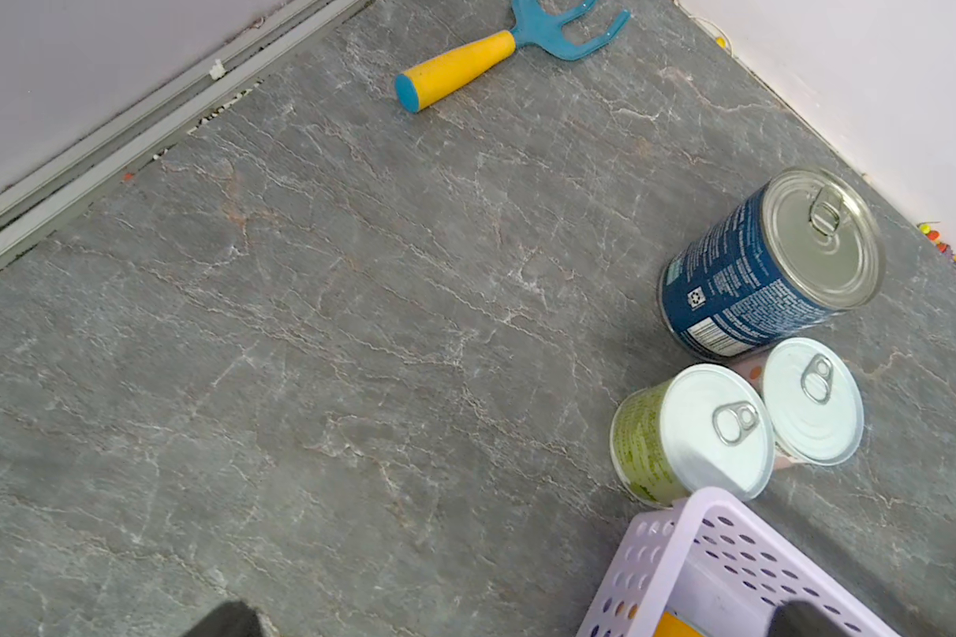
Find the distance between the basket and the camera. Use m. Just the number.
0.323
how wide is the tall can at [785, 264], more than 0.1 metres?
No.
